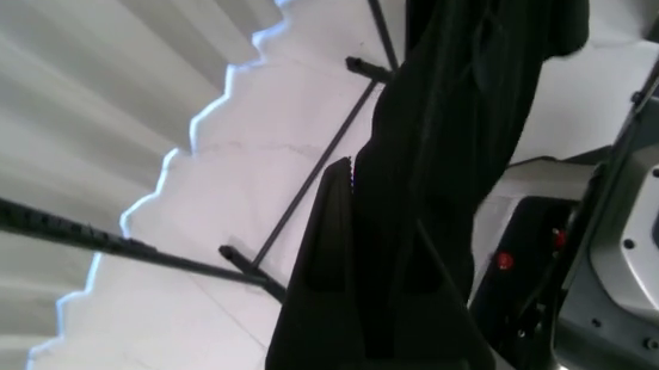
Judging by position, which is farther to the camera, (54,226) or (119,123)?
(119,123)

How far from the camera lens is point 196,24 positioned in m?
1.181

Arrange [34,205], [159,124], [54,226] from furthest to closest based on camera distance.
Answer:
[159,124]
[34,205]
[54,226]

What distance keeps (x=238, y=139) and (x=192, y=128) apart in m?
0.169

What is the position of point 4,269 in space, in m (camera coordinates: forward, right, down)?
(1.030, -0.888, 0.230)

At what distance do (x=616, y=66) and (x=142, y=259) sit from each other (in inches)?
47.68

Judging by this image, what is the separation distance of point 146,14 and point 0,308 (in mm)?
931

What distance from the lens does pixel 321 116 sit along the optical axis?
49.12 inches

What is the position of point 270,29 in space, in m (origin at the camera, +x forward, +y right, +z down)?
(1.392, -0.214, -0.564)

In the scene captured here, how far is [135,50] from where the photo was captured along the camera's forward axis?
106.1 cm

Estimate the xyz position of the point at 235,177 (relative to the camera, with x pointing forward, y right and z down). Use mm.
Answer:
(1263, -306, -25)

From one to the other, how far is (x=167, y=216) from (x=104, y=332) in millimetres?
404

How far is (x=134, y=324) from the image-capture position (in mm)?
1178

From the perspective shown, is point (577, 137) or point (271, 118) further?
point (271, 118)

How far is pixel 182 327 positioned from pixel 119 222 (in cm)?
42.0

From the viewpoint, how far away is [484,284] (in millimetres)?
715

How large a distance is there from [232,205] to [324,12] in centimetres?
77.0

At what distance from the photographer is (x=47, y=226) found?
510mm

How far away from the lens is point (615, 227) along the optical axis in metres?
0.297

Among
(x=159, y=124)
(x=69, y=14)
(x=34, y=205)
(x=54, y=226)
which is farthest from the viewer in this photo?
(x=159, y=124)

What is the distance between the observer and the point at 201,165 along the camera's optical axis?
1.321 meters

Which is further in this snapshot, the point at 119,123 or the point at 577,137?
the point at 119,123

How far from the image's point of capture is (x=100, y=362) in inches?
45.84
